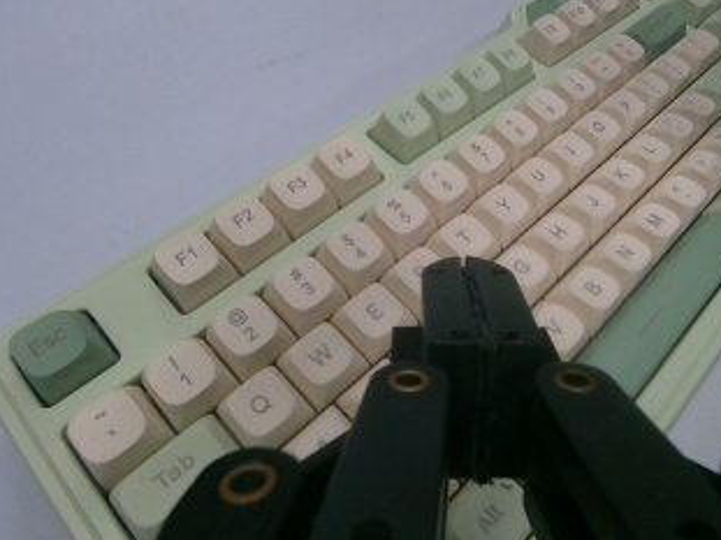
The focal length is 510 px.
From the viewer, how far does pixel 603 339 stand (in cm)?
13.6

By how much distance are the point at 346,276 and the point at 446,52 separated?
169 mm

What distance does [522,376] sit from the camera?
0.073m

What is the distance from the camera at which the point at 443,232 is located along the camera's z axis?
0.154 meters

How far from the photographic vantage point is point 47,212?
8.14 inches

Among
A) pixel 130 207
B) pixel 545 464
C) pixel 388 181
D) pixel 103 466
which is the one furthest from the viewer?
pixel 130 207

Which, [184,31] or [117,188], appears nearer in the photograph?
[117,188]

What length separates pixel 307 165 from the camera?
17.1 cm

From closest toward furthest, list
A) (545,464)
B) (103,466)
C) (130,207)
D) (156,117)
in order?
(545,464) → (103,466) → (130,207) → (156,117)

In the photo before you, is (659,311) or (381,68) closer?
(659,311)

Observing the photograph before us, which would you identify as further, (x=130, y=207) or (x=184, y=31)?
(x=184, y=31)

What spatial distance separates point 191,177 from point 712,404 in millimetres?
209

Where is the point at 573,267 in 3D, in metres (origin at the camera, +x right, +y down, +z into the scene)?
(0.068, -0.001, 0.154)

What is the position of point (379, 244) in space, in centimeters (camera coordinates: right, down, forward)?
(0.6, -0.8, 14.9)

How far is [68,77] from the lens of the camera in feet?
0.833

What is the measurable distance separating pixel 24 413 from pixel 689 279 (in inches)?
7.33

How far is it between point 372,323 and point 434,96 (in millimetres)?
91

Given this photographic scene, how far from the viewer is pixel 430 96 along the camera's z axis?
0.588ft

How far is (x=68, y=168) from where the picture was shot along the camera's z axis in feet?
0.721

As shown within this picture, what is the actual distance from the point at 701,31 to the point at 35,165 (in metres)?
0.295

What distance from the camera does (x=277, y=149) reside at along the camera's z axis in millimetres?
222

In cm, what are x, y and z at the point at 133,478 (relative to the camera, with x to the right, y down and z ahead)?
(-5.0, 4.7, 11.8)
